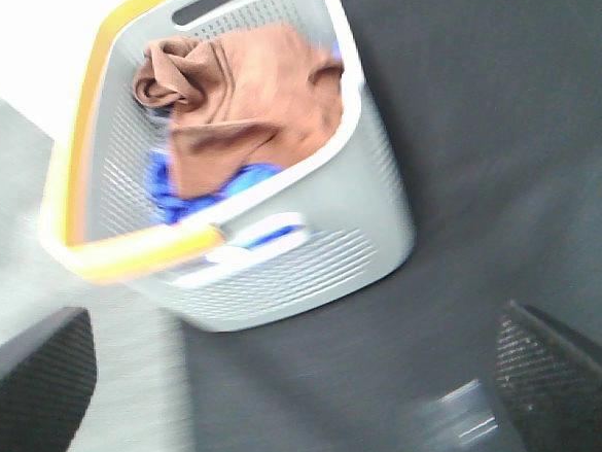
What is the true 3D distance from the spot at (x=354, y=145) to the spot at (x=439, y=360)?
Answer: 19.7 cm
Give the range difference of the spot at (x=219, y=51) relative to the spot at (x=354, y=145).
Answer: 24.2 cm
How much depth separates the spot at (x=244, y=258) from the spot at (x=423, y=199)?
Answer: 11.1 cm
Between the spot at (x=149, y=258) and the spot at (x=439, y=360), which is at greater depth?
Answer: the spot at (x=439, y=360)
